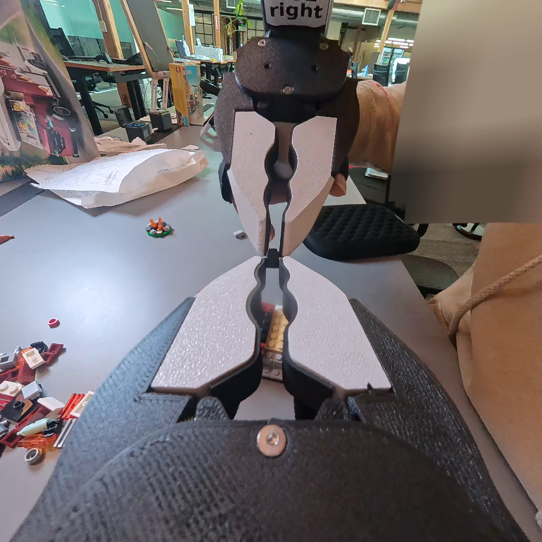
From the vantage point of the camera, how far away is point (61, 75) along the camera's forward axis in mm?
425

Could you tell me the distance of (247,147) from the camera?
0.488ft

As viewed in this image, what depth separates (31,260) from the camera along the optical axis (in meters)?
0.28

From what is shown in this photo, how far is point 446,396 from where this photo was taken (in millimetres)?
61

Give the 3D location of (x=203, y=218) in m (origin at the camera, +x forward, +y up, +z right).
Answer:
(0.381, 0.083, -0.105)

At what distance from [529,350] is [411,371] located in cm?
17.6

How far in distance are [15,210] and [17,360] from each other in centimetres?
29.0

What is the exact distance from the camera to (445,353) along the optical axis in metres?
0.23

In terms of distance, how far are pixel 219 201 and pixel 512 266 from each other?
1.284 ft

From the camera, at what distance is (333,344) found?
7.6cm

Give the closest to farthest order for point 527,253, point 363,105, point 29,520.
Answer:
point 29,520
point 527,253
point 363,105

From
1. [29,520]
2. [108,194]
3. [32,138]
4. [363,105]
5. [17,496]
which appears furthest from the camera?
[32,138]

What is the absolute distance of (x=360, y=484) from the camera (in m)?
0.04

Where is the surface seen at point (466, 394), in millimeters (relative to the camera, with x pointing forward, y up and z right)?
(197, -103, 164)

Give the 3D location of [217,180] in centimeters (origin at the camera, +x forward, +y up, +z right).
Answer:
(50.0, 18.6, -11.1)

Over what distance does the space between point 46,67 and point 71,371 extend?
51.5 centimetres

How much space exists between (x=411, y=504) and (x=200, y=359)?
5.6 cm

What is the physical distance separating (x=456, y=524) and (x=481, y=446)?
0.20 metres

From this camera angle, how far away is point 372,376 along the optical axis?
6.6cm

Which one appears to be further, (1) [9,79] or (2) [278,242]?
(1) [9,79]

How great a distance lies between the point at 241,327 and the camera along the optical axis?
82 mm

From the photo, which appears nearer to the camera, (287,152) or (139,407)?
(139,407)

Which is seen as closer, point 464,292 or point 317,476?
point 317,476
